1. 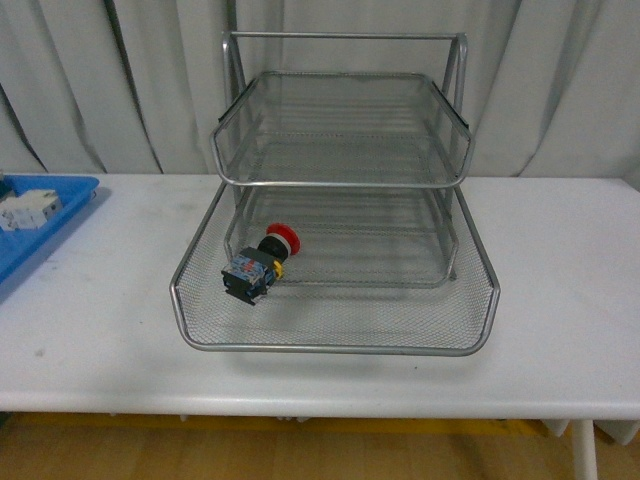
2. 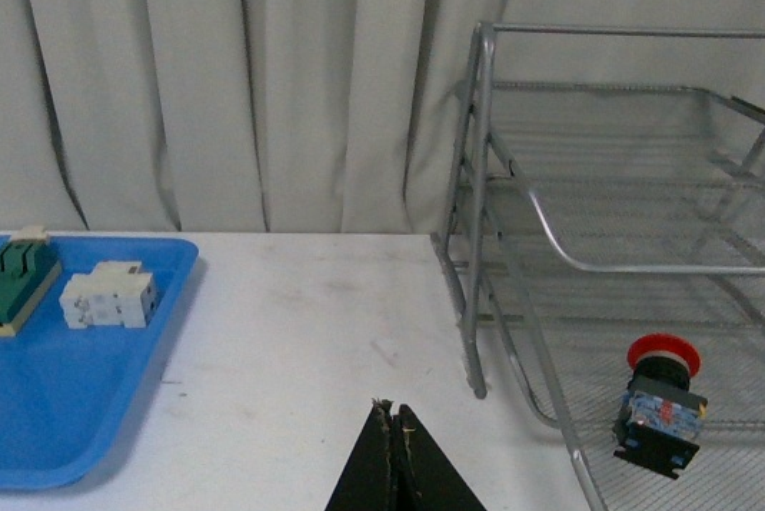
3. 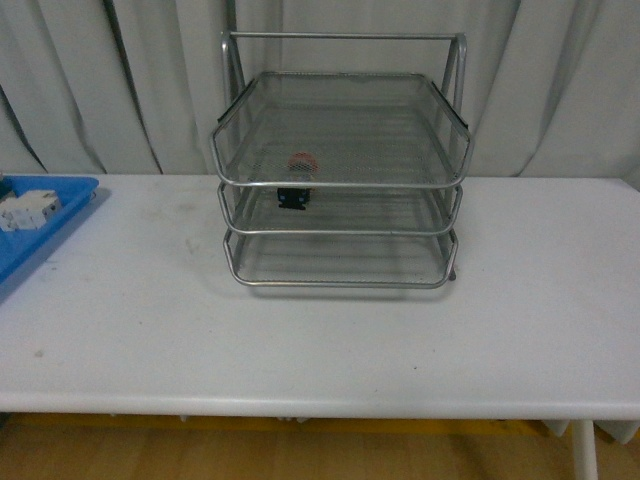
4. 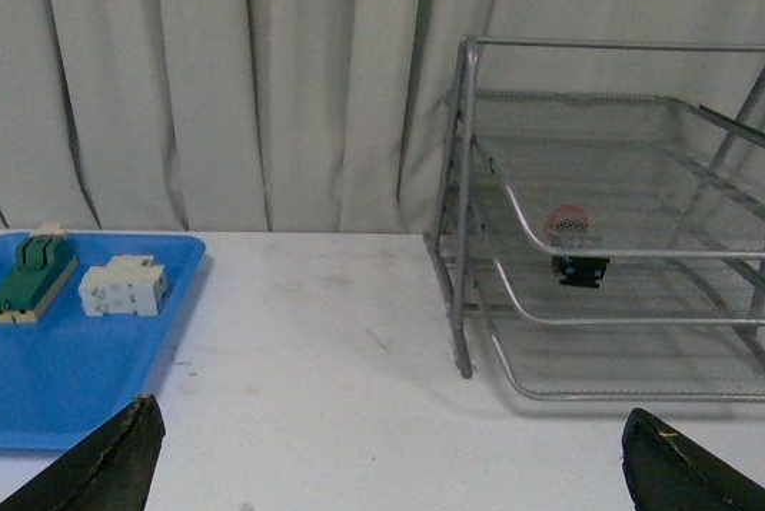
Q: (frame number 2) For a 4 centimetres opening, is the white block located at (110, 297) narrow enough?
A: No.
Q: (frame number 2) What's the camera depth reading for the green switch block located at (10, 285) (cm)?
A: 54.6 centimetres.
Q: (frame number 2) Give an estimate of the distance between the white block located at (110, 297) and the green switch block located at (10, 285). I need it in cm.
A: 11.0 centimetres.
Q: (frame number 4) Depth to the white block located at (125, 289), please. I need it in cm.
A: 56.5 centimetres.
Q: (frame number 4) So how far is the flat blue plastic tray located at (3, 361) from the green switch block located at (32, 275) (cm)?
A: 10.9 centimetres.
